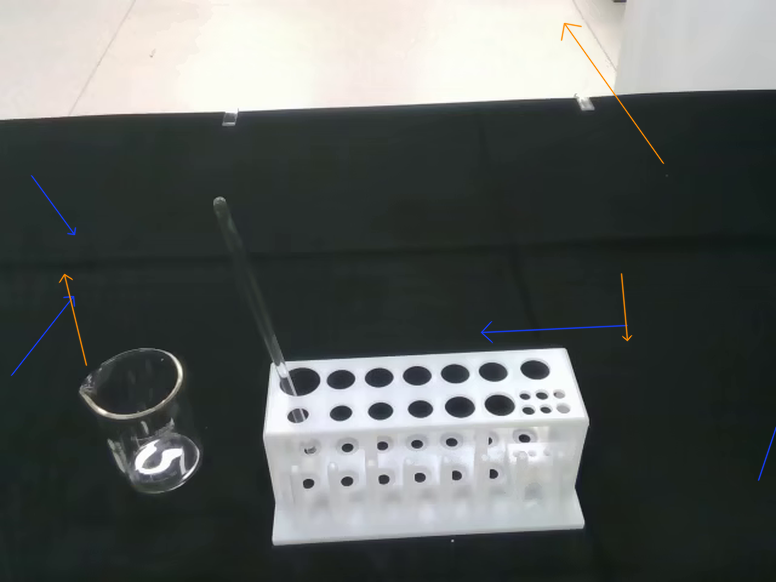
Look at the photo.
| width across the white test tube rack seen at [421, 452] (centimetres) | 13.2 |
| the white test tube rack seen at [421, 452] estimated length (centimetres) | 22.8 |
